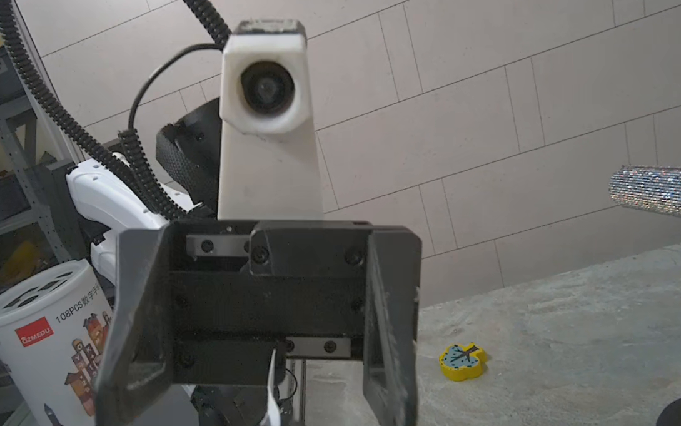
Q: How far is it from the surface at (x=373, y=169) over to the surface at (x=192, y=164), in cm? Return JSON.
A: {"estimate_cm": 48.2}
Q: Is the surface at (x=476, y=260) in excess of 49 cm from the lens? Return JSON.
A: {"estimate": true}
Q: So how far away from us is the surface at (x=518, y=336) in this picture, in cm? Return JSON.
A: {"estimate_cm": 60.2}
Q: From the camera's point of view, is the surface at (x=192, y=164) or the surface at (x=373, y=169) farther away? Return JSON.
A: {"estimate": "surface at (x=373, y=169)"}
